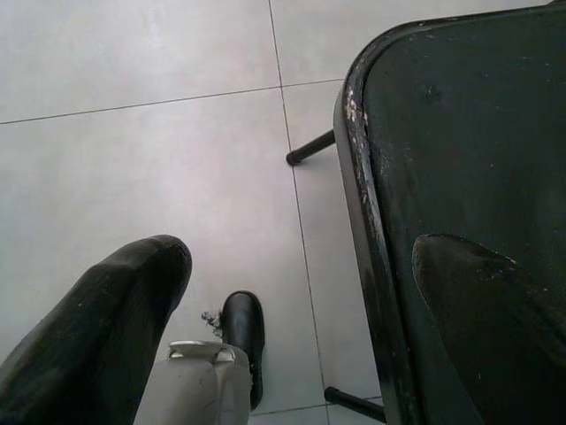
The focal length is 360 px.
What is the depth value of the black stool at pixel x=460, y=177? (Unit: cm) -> about 21.7 centimetres
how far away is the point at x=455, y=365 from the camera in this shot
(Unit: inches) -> about 3.2 inches
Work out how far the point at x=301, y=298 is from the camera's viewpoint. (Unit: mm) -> about 623 millimetres
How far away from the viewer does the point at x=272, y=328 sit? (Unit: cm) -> about 62.1 centimetres
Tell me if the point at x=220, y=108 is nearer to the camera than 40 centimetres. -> no
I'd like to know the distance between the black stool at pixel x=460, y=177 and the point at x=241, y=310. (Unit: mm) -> about 480 millimetres
